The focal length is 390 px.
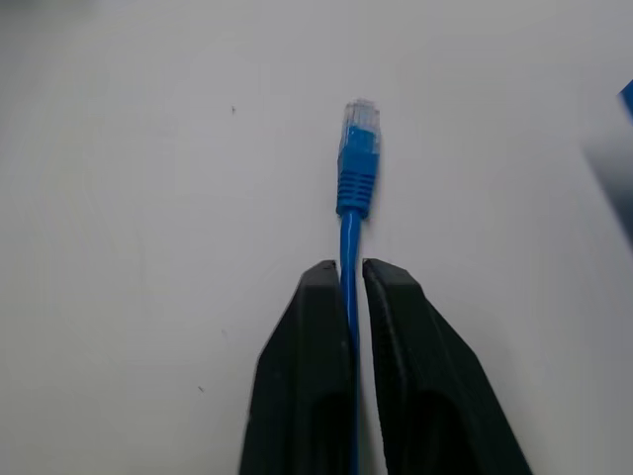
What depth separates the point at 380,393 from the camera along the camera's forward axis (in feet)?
0.25

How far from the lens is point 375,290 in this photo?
0.266ft

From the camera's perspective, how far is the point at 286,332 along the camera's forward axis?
0.07m

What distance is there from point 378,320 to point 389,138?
0.09m

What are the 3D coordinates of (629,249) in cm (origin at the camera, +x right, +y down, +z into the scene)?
(11.3, 0.5, 13.7)

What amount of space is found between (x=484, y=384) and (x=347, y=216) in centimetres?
6.7

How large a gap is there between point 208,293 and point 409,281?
6.1 centimetres

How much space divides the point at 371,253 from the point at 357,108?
0.197 ft

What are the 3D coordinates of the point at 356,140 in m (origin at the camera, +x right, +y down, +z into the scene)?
(0.014, -0.031, 0.124)

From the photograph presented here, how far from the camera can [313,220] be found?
0.13 m

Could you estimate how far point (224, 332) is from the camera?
107 millimetres

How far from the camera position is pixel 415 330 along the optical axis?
0.07m

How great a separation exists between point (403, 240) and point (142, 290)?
8.2cm

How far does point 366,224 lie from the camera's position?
0.13m

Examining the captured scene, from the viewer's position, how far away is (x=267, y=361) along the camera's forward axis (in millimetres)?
68

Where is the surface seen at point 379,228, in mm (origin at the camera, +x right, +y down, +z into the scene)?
(22, -3, 129)

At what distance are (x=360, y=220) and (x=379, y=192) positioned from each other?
1.8 cm

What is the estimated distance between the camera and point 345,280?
106 mm
